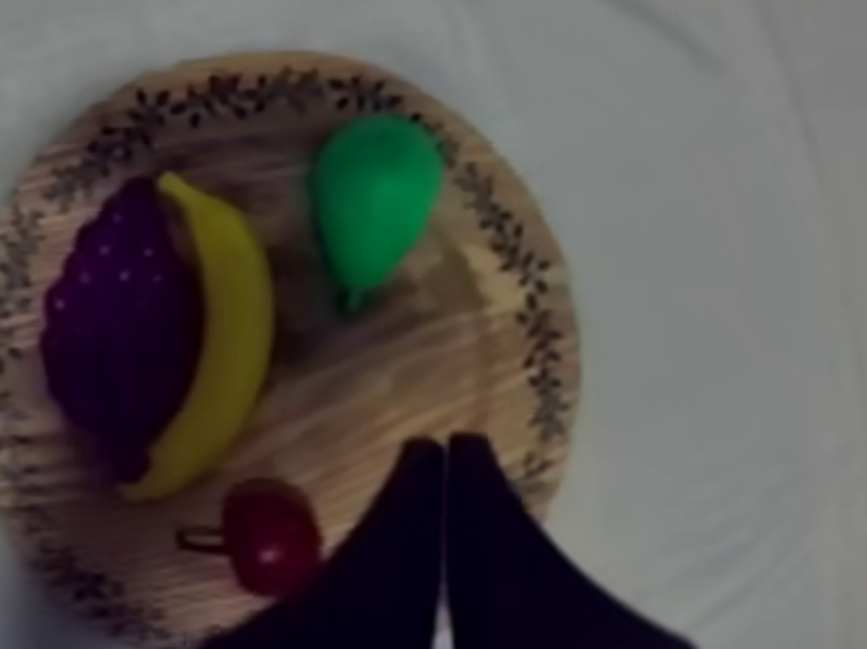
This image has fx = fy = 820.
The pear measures six centimetres across.
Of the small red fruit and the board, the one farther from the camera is the board.
